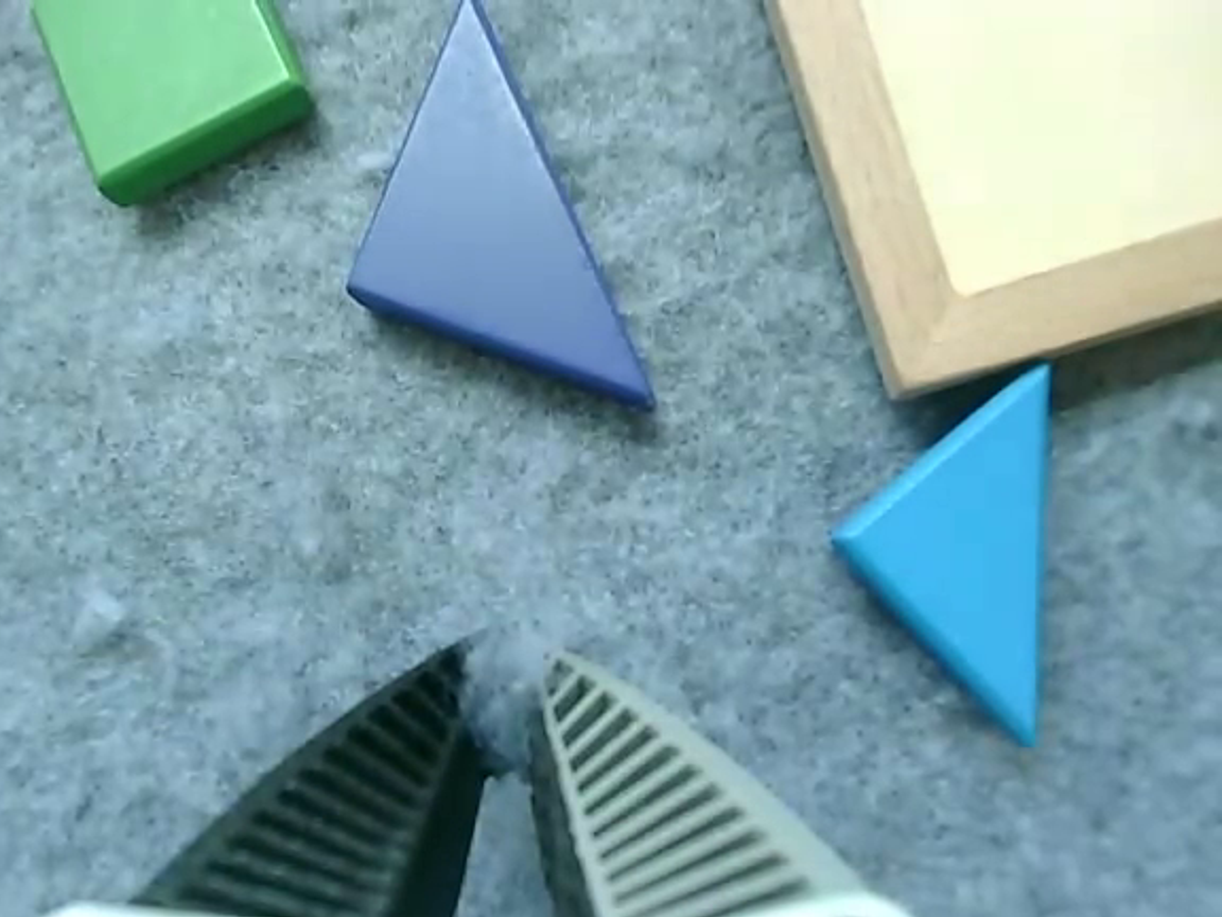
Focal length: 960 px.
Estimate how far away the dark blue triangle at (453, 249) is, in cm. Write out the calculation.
Actual span ≈ 3.2 cm
Endpoints: (352, 295), (567, 199)
Apparent span = √((567 − 352)² + (295 − 199)²) = 235 px
Distance = focal length × actual span ÷ apparent span = 960 × 3.2 ÷ 235 = 13.1 cm
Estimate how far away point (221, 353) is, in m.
0.146
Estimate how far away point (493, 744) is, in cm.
11.9
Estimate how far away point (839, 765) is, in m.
0.126
